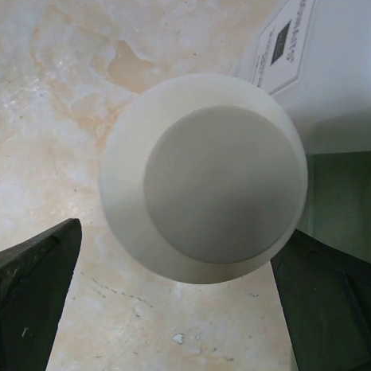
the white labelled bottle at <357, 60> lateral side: Right.
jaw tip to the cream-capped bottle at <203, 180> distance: 8 cm.
